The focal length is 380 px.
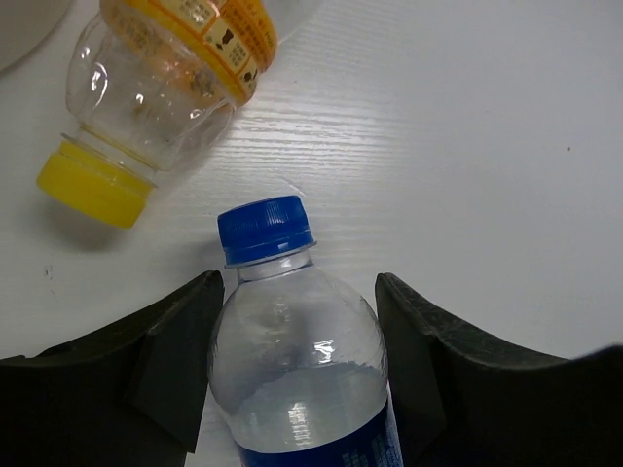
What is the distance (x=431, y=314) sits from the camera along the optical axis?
9.9 cm

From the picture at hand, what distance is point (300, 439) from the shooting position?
107 millimetres

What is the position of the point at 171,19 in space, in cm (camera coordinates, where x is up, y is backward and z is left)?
(6.4, -11.0, 4.1)

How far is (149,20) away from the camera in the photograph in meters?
0.11

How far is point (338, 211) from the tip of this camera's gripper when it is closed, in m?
0.05

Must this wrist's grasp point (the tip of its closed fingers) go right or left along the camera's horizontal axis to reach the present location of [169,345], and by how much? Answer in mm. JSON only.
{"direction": "left", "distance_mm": 31}

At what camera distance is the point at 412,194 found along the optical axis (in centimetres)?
20.2

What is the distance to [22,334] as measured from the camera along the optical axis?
138 mm

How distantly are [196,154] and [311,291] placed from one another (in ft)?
0.26

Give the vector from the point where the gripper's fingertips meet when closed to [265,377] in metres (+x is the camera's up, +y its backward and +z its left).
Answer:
(-0.024, 0.038, 0.008)

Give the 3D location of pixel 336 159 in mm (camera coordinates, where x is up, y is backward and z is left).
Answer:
(39, -186, -11)

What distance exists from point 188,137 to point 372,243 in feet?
0.33

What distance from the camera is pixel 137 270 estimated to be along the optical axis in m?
0.15

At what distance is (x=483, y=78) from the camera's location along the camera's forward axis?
222mm

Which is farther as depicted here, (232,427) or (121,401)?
(232,427)

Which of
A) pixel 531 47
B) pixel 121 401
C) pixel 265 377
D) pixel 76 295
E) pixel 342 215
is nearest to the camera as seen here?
pixel 121 401

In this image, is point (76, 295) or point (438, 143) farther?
point (438, 143)

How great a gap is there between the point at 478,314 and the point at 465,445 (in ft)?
0.53

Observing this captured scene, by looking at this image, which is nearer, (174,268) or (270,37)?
(270,37)

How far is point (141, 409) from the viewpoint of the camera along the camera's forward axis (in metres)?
0.08

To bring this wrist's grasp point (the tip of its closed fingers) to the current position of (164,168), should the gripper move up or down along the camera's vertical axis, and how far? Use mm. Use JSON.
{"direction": "up", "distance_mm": 41}

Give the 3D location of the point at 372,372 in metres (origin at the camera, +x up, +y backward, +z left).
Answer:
(-0.041, -0.118, -0.018)

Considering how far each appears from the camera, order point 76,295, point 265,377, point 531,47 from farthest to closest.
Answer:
1. point 531,47
2. point 76,295
3. point 265,377

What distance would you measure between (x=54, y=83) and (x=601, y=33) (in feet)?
1.09

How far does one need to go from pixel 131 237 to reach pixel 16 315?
0.157 feet

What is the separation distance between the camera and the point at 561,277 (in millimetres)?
242

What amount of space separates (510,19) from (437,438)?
9.92 inches
